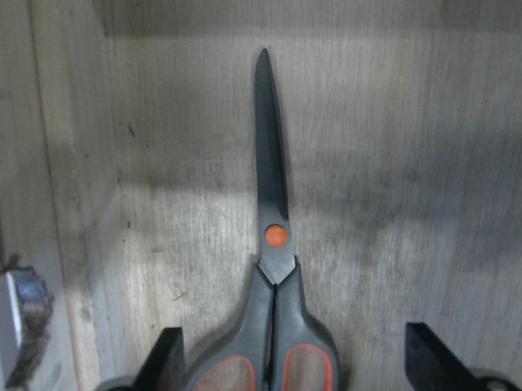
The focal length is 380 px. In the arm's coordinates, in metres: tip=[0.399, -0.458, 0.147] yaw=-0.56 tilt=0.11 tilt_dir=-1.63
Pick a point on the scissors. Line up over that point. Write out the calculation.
Scissors: pixel (273, 244)
Where the gripper would land: (285, 309)
Offset right in the image ≈ -0.005 m
Offset up in the image ≈ 0.032 m
Image right, in the arm's axes = (cos(yaw), sin(yaw)) = (cos(-0.56), sin(-0.56)) = (0.847, -0.531)
Image up, in the arm's axes = (-sin(yaw), cos(yaw)) = (0.531, 0.847)
Move = offset right × image right + offset up × image up = -0.005 × (0.847, -0.531) + 0.032 × (0.531, 0.847) = (0.013, 0.030) m
New position = tip + move = (0.399, -0.458) + (0.013, 0.030) = (0.412, -0.428) m
Distance to move = √(0.013² + 0.030²) = 0.033 m
Lined up before the move (within 0.02 m)? 0.033 ≥ 0.02, so no
